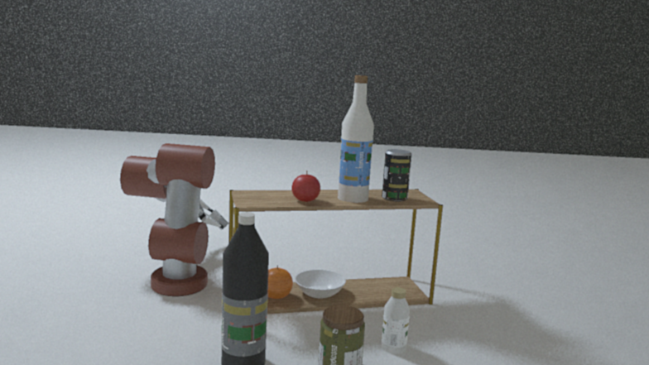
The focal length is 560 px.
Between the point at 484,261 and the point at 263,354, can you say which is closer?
the point at 263,354

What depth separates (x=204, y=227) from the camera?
144.4cm

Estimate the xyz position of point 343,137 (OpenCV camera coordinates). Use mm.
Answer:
(47, -107, 1336)

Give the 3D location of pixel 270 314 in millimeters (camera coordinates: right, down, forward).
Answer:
(-129, 314, 1340)

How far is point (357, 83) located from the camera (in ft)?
4.307

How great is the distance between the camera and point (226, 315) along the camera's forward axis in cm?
107.4

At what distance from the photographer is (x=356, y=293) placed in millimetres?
1453

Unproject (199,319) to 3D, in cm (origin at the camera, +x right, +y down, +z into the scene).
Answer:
(-28.6, 31.6, 129.6)

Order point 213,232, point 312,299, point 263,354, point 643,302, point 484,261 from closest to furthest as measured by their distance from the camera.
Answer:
point 263,354 → point 312,299 → point 643,302 → point 484,261 → point 213,232

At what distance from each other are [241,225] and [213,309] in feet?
1.268

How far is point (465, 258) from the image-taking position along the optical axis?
177.2cm

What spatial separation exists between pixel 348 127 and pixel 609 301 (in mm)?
870

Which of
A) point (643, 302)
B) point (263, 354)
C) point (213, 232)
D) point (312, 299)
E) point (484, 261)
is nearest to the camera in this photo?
point (263, 354)

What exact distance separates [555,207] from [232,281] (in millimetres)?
1845

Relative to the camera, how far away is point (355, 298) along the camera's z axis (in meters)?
1.424

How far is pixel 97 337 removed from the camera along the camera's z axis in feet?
3.938

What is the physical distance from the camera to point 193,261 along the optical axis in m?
1.403

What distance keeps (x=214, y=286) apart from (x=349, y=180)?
463mm

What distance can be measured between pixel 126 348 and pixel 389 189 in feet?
2.252

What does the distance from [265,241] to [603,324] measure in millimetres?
1009

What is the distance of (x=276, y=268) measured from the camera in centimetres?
139.5

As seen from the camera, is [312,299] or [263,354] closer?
[263,354]
